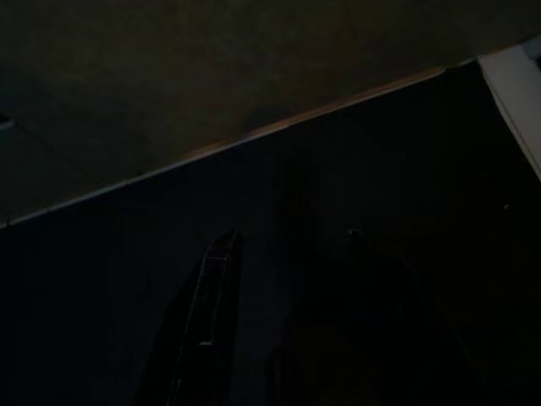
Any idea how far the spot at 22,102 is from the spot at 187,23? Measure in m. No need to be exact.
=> 0.20m.
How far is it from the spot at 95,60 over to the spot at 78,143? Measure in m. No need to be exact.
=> 0.18m.
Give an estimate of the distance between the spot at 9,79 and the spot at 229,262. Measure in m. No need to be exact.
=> 0.36m.
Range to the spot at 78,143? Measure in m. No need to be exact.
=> 0.48m.
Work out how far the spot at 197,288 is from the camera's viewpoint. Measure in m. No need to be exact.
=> 0.08m.
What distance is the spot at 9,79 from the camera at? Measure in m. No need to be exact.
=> 0.32m.
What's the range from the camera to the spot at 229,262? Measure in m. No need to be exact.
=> 0.09m.
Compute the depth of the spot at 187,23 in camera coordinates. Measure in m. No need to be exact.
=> 0.34m.
